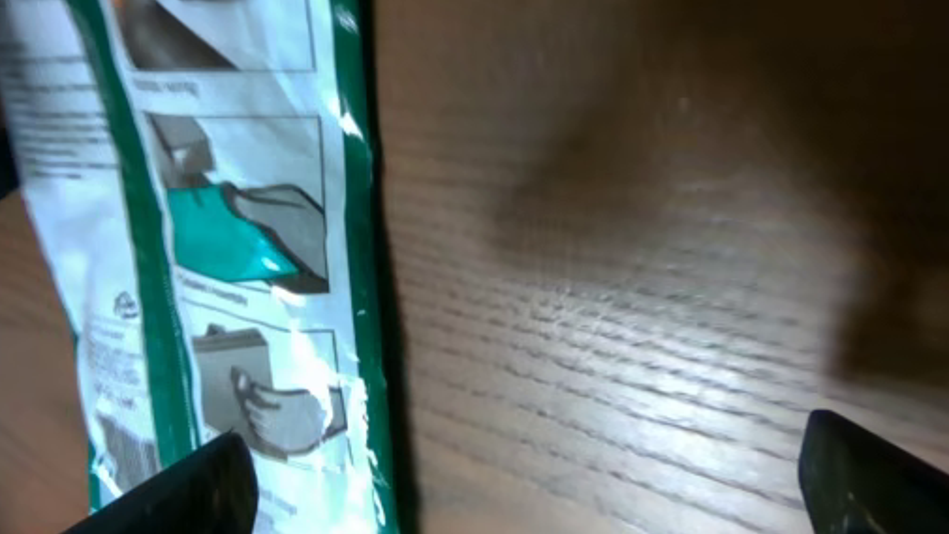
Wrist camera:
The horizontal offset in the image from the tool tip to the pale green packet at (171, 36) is 8.2 centimeters to the left.
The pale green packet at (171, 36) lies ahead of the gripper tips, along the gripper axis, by 8.1 centimeters.
